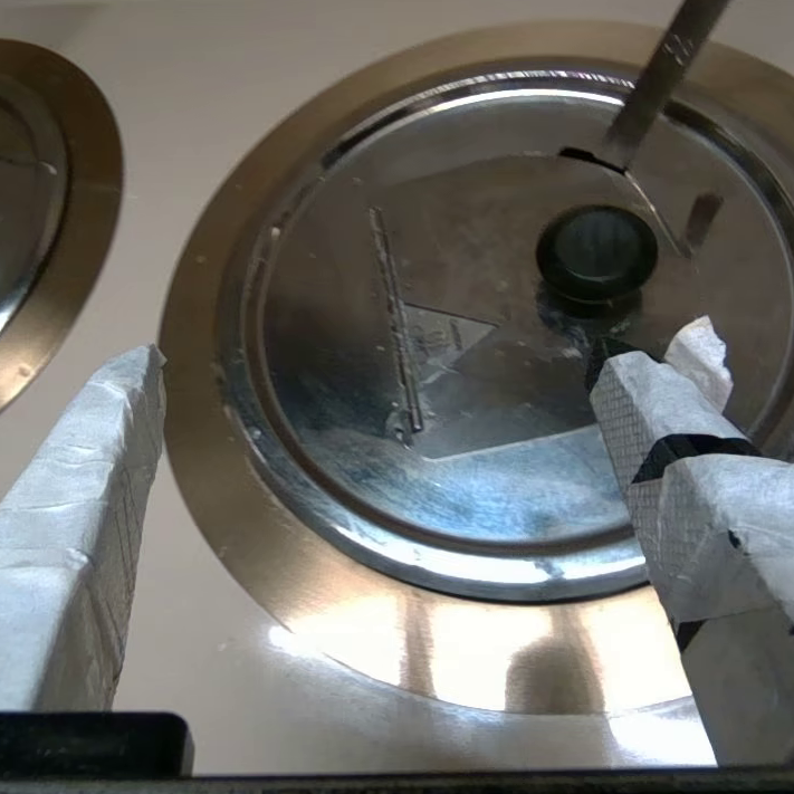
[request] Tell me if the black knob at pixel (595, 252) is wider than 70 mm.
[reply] No
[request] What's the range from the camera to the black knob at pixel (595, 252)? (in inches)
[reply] 10.4 in from the camera.
